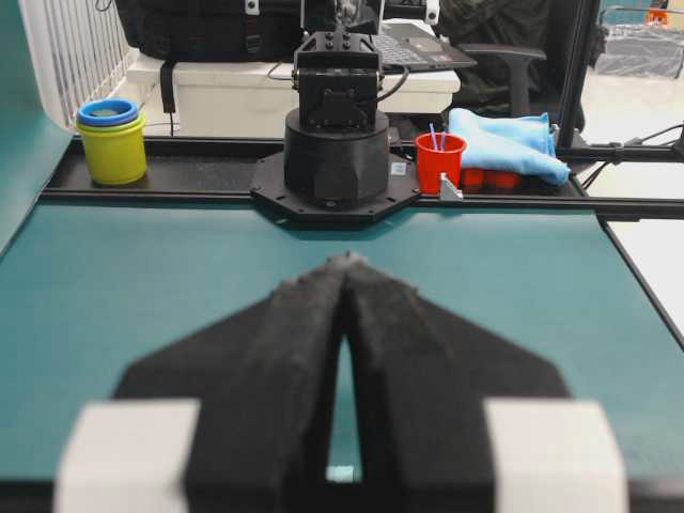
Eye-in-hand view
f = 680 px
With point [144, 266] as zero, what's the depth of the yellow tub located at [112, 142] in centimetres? 10.2 cm.
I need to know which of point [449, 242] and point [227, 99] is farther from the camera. Point [227, 99].
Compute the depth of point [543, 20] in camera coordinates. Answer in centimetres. 183.6 cm.
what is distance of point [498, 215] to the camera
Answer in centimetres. 68.7 cm.
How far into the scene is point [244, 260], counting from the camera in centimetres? 60.1 cm.
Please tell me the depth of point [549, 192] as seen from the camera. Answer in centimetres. 72.8 cm.
